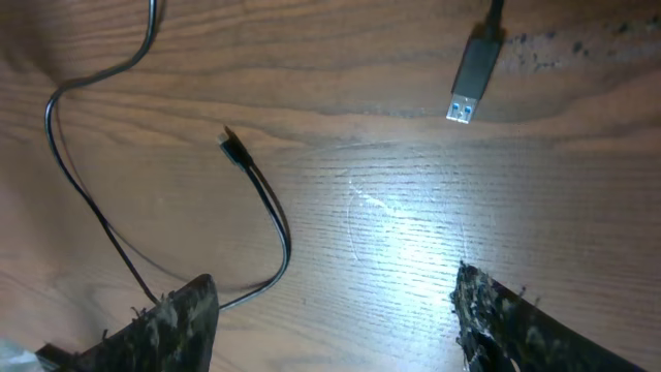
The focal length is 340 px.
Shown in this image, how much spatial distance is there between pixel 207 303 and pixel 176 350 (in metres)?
0.018

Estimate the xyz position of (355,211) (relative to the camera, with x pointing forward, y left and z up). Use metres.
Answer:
(0.224, -0.019, -0.018)

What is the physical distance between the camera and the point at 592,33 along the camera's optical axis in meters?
0.141

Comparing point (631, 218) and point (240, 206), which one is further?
point (240, 206)

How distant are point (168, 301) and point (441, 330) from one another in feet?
0.674

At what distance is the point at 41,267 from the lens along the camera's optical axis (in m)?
0.492

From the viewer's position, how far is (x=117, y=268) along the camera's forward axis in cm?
39.5

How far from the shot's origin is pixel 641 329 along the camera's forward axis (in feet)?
0.576

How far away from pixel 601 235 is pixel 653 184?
1.25 inches

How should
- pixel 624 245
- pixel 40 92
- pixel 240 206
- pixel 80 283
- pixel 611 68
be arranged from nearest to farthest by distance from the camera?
pixel 611 68 → pixel 624 245 → pixel 240 206 → pixel 40 92 → pixel 80 283

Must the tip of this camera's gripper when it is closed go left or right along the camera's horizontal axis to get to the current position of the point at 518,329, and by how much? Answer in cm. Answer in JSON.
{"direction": "right", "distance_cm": 4.1}

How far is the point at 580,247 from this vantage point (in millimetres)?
173

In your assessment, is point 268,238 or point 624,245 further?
point 268,238

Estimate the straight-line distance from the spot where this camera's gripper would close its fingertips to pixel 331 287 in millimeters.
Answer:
170

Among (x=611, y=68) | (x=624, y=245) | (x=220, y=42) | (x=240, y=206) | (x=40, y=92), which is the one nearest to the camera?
(x=611, y=68)

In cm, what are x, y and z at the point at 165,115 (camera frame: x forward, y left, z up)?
(26.6, 12.9, 5.5)

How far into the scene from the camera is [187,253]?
0.322m

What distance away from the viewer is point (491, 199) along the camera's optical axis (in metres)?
0.184

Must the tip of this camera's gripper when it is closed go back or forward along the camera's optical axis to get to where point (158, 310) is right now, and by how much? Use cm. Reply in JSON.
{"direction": "back", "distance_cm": 2.3}

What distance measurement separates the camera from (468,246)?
199mm

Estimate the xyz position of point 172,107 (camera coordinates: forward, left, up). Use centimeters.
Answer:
(26.0, 12.0, 6.0)

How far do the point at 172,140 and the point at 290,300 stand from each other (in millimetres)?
165

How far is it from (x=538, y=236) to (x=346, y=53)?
14.6cm

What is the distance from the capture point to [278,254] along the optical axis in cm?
27.0

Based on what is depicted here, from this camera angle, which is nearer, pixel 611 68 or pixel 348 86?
pixel 611 68

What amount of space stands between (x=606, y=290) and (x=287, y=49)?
22.2cm

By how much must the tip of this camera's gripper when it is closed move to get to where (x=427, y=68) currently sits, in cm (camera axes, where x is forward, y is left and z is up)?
(7.9, -5.2, 9.5)
